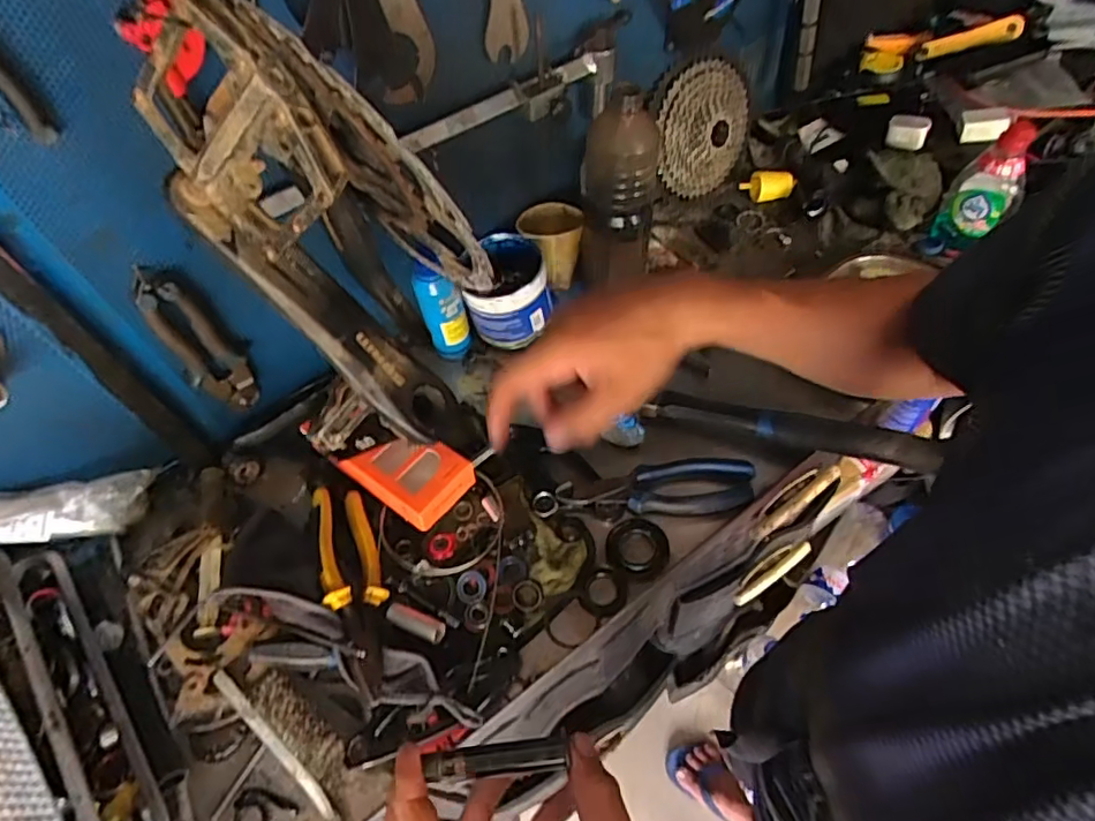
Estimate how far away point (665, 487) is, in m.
0.649
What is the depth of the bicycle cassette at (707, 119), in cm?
85.1
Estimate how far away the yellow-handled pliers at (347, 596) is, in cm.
61.1
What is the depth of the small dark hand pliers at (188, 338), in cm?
63.5
